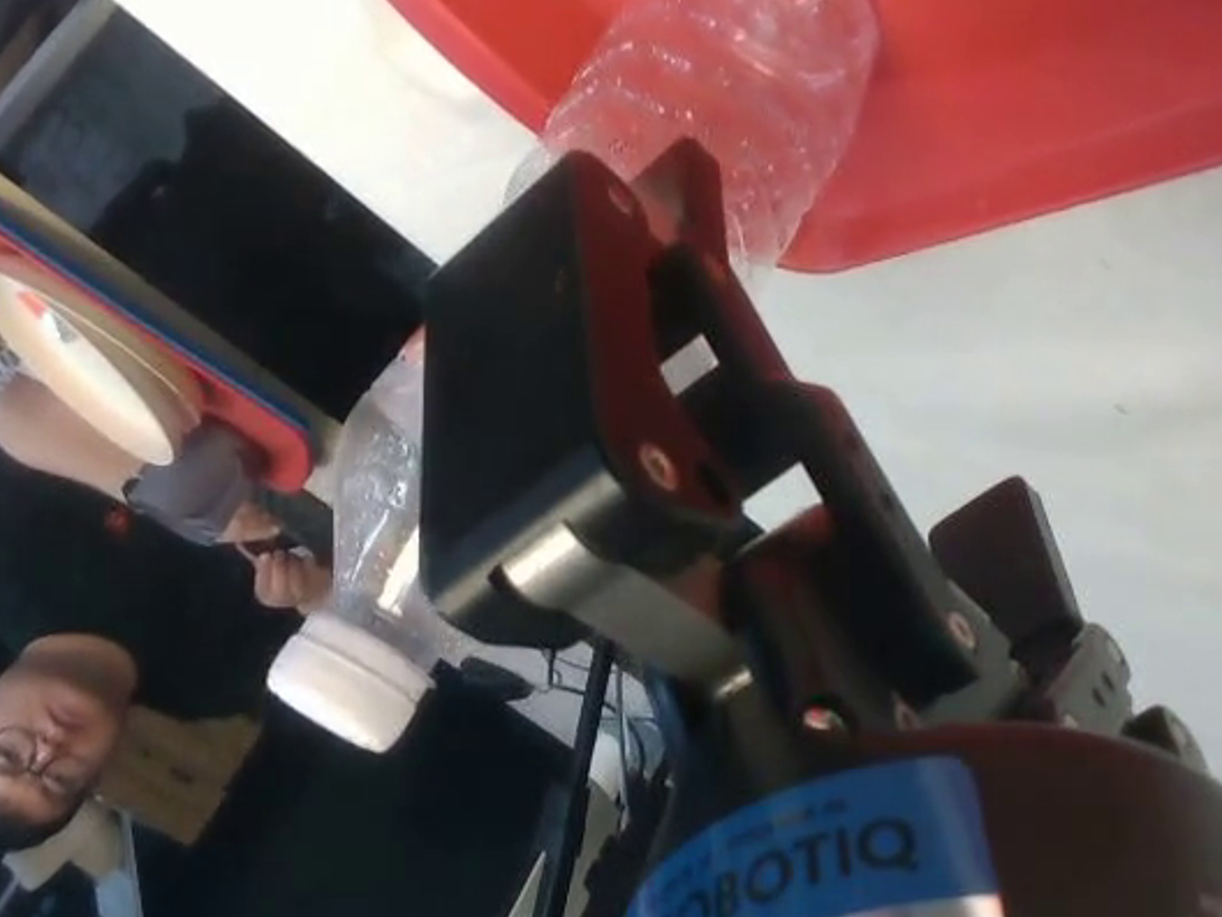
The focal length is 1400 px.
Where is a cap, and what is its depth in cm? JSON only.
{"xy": [336, 672], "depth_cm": 29.9}
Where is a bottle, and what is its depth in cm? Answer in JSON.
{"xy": [744, 52], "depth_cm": 33.4}
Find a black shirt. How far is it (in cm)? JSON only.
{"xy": [49, 556], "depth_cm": 179.6}
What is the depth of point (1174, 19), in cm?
32.4
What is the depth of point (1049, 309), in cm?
44.8
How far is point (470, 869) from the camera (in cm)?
269.7
